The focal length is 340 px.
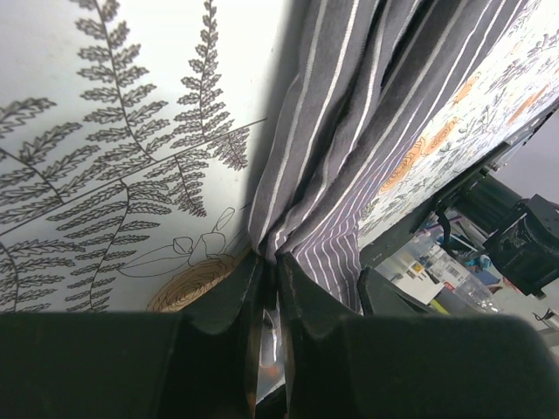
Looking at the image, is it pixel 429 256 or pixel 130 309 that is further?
pixel 429 256

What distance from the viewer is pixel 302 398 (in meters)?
0.067

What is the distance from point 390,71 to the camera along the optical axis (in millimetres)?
103

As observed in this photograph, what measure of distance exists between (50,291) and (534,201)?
18.73 inches

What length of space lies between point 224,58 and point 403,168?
17.2cm

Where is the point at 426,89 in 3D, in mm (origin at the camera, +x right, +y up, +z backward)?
(51, 41, -113)

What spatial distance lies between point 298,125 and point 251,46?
2.6 centimetres

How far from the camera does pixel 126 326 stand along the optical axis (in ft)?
0.108

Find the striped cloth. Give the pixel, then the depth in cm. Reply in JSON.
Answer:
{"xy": [349, 131], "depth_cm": 10.3}

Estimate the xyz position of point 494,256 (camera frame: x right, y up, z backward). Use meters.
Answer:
(0.276, -0.054, -0.422)

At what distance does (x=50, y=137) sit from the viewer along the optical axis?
0.058 metres

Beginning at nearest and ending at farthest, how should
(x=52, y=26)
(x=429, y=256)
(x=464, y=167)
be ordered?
(x=52, y=26) → (x=464, y=167) → (x=429, y=256)

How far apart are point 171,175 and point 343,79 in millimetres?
51

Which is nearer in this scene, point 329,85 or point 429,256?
point 329,85

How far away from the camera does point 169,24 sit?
5.8cm

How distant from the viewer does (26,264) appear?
73mm

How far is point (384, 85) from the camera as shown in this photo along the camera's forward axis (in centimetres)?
10.6

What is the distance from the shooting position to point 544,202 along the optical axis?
396 millimetres
